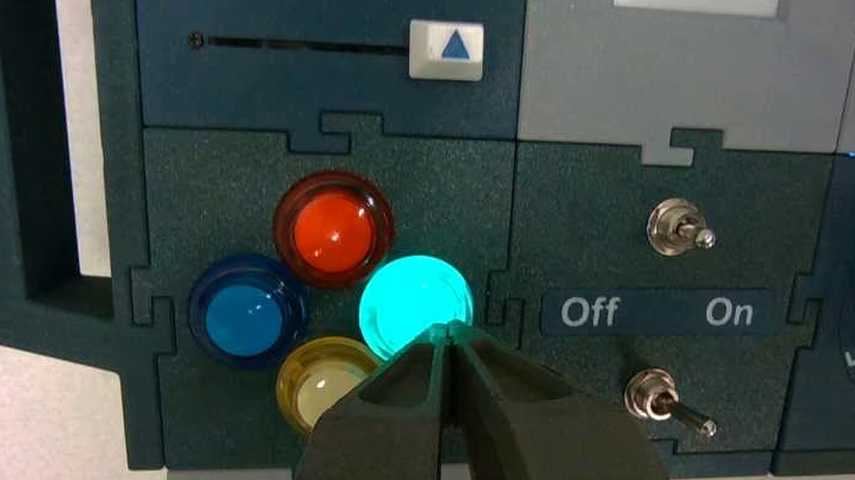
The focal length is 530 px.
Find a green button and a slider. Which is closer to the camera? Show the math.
Green button: pixel (413, 303), depth ≈ 14.5 cm
Slider: pixel (446, 49), depth ≈ 12.5 cm
Compare the depths: 12.5 < 14.5
Answer: slider
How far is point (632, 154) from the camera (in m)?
0.15
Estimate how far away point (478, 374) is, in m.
0.10
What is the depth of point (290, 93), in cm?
13.7
